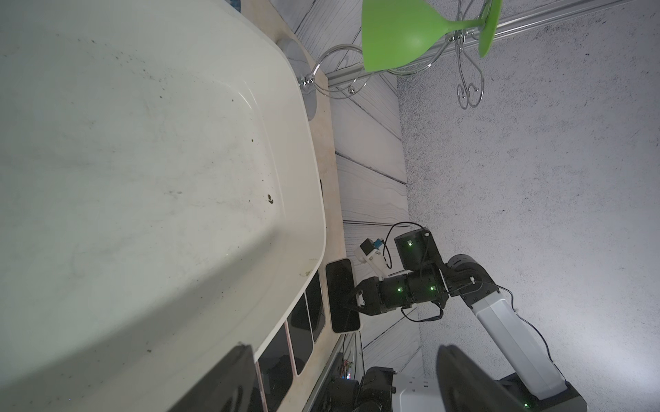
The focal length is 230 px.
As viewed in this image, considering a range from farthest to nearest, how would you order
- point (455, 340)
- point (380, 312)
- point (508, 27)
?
point (455, 340) → point (508, 27) → point (380, 312)

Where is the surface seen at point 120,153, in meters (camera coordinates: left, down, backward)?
(0.170, -0.048, -0.179)

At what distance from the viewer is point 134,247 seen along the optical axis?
18.5 cm

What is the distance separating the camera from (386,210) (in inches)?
29.67

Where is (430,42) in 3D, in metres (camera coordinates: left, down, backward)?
(-0.129, -0.230, -0.321)

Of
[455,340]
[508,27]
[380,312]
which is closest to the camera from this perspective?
[380,312]

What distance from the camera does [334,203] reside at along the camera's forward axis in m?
0.681

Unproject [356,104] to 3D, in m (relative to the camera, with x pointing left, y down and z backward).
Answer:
(-0.059, -0.336, -0.728)

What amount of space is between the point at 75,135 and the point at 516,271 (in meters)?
0.879

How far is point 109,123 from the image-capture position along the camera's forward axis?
17.4 centimetres

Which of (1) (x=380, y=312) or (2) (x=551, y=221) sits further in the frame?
(2) (x=551, y=221)

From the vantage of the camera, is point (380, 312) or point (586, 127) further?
point (586, 127)

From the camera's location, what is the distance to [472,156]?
0.671 m

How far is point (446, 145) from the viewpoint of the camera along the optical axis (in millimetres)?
689

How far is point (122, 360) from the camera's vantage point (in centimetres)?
17.1

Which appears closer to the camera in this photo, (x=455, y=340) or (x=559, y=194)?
(x=559, y=194)

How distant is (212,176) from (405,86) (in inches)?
25.77

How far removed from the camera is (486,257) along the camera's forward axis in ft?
2.244

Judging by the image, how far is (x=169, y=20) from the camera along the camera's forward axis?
0.602 feet

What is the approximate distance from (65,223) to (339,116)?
2.277 ft

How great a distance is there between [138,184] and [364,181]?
0.626 metres

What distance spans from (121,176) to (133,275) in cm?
7.3

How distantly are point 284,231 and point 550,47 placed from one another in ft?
2.605
